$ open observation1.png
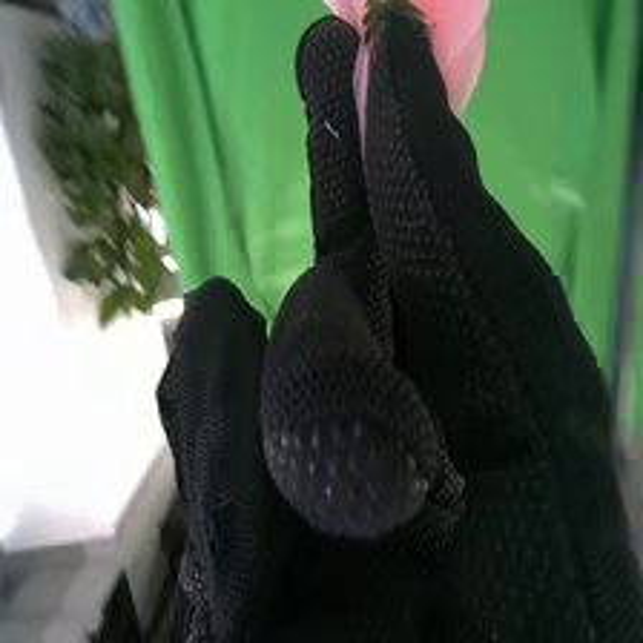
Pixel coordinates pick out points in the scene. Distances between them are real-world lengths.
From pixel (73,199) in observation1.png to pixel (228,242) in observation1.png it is 190 cm.
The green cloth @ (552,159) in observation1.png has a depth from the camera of 110 cm.
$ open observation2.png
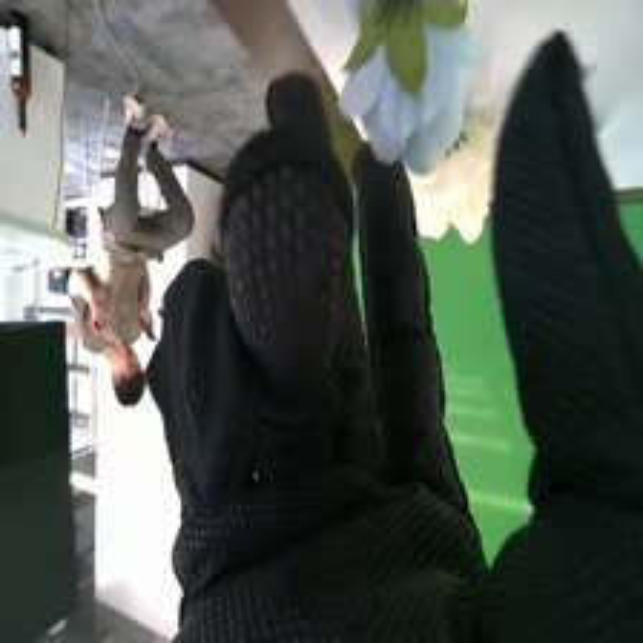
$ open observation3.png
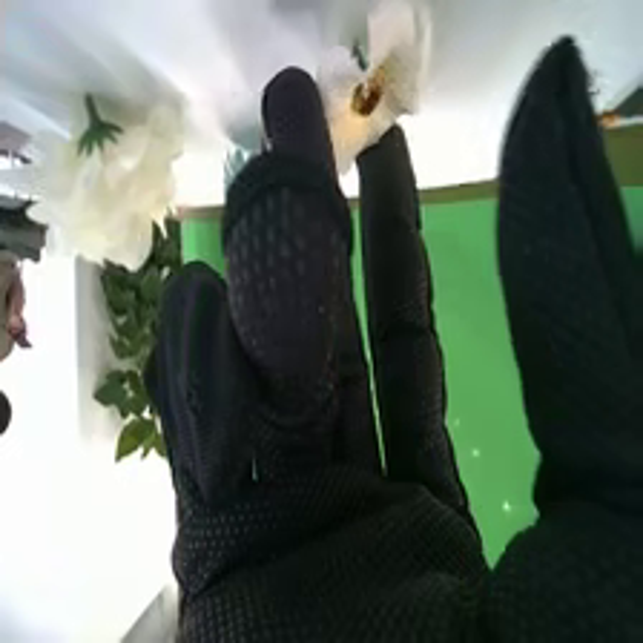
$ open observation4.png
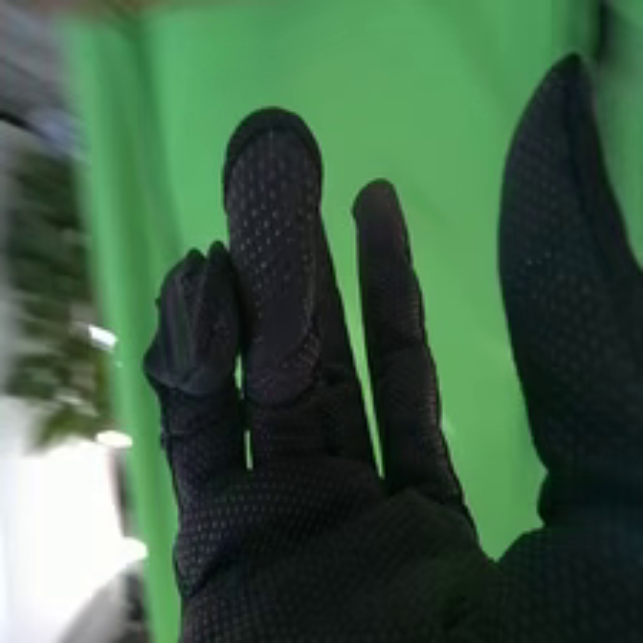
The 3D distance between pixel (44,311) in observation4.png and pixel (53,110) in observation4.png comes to 79 cm.
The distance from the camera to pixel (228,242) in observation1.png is 129 cm.
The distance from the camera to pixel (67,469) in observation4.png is 259 cm.
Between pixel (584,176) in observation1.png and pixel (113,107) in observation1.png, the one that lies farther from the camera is pixel (113,107) in observation1.png.
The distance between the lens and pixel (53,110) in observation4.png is 217 cm.
